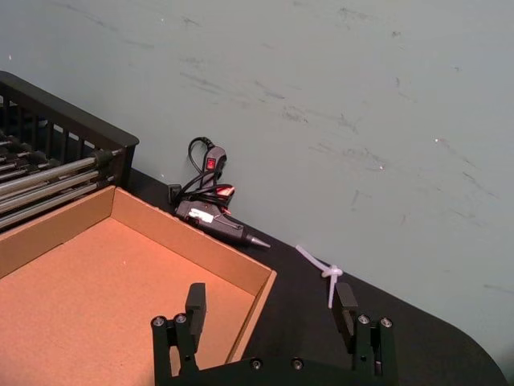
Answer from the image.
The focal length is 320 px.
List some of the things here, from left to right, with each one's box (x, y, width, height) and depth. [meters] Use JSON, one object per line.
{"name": "cardboard box", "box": [0, 187, 275, 199], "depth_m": 0.273}
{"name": "black roller conveyor", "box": [0, 71, 139, 161], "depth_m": 0.391}
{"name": "black glue gun", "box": [169, 138, 101, 110], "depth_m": 0.392}
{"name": "white zip tie", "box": [296, 245, 47, 64], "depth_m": 0.383}

